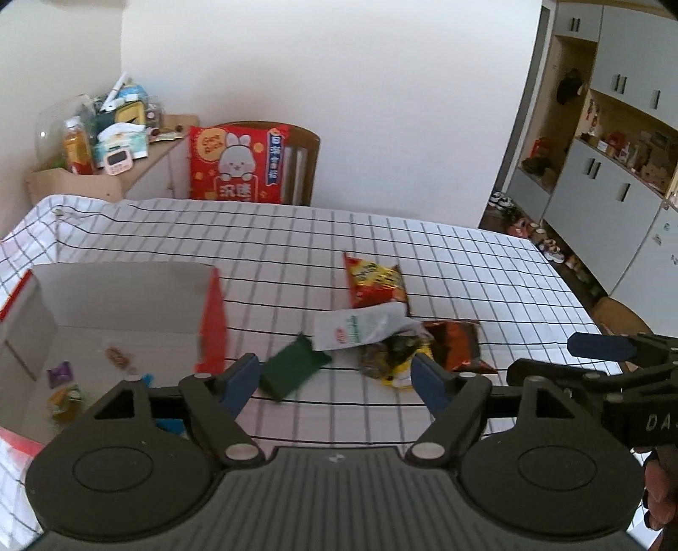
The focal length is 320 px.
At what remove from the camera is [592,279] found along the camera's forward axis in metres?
1.807

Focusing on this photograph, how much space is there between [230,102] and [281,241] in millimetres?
802

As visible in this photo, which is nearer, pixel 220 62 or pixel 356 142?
pixel 220 62

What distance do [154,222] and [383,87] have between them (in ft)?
3.015

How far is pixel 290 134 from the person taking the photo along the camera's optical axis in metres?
1.050

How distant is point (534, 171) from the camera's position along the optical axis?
7.892 ft

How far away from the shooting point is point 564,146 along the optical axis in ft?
6.954

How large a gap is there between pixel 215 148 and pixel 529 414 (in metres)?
1.124

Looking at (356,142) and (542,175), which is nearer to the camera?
(356,142)

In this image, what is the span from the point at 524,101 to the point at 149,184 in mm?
3077

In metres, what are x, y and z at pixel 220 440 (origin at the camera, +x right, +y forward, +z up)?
(-0.026, 0.062, -0.036)

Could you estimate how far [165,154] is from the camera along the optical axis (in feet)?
2.593

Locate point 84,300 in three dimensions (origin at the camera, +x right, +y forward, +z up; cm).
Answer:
(-31.9, 31.0, -2.2)

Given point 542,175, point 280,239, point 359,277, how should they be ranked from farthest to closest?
1. point 542,175
2. point 280,239
3. point 359,277

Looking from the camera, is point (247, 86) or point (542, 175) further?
point (542, 175)

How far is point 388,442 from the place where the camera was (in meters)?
0.303

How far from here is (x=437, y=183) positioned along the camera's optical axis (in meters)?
1.271

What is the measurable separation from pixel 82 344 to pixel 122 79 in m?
1.010

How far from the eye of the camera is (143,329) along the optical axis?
0.353m

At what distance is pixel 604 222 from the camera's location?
1.597 metres

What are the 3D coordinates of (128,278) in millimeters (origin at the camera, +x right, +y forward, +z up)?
(-238, 308, 5)

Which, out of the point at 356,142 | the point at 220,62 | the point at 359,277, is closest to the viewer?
the point at 359,277

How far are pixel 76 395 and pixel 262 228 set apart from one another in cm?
41.9
